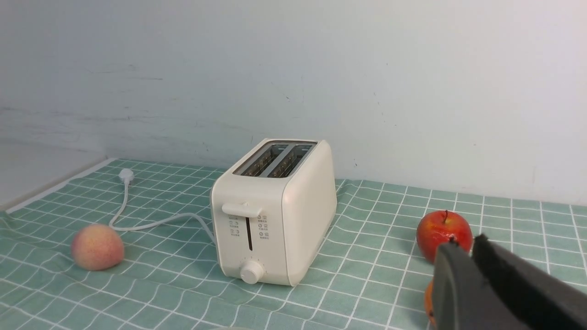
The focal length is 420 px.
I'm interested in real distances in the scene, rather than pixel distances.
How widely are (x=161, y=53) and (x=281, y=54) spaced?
33.0 centimetres

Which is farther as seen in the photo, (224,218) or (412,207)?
(412,207)

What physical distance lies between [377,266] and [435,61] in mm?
397

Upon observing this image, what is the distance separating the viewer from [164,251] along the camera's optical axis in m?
0.753

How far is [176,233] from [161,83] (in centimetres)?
44.8

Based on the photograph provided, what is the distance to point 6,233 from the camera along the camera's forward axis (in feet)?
2.856

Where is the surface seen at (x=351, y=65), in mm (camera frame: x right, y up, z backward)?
(100, 217, -845)

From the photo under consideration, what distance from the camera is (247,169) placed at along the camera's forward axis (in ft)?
2.025

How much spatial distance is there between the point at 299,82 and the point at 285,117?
93 millimetres

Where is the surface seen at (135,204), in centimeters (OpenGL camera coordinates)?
(-37.9, -7.2, -94.8)

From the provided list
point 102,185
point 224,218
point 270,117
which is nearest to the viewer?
point 224,218

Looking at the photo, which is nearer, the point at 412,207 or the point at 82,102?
the point at 412,207

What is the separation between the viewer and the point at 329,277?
25.41 inches

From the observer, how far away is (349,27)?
81.4 cm

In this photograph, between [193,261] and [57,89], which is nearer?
[193,261]

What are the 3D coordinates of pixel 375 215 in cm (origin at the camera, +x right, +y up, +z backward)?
(14.1, -8.3, -80.4)

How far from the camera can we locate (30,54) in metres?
1.224

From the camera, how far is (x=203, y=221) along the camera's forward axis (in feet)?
2.729

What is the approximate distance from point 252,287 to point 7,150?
1.218 metres

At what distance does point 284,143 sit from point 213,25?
1.297 ft

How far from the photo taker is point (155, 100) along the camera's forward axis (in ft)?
3.612

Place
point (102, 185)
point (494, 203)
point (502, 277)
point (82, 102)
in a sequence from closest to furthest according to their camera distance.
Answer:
point (502, 277), point (494, 203), point (102, 185), point (82, 102)

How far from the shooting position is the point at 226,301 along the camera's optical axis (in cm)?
61.4
